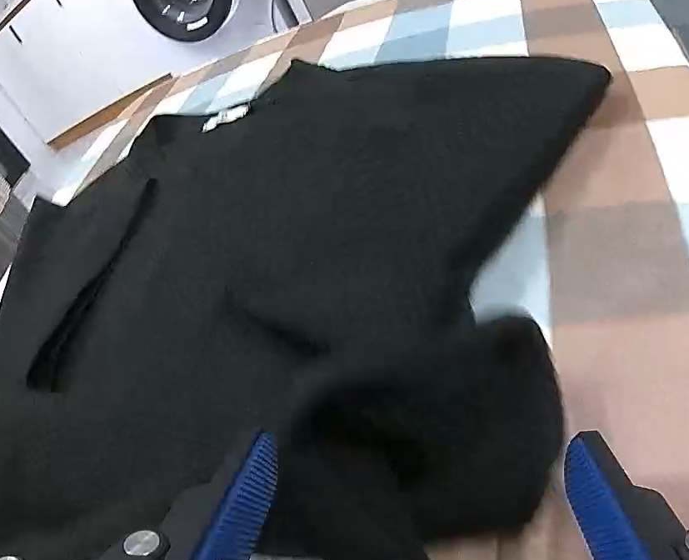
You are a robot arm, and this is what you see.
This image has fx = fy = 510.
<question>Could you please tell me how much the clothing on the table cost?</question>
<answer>Sorry, the photo can't show its price.</answer>
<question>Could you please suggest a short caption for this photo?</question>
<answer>Robot gripper handling a dark garment</answer>
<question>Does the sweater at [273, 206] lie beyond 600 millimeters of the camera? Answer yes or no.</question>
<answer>no</answer>
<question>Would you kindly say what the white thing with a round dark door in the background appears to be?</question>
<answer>A front-loading washing machine</answer>
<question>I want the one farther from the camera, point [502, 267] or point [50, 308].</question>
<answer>point [50, 308]</answer>
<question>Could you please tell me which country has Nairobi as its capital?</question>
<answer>Kenya</answer>
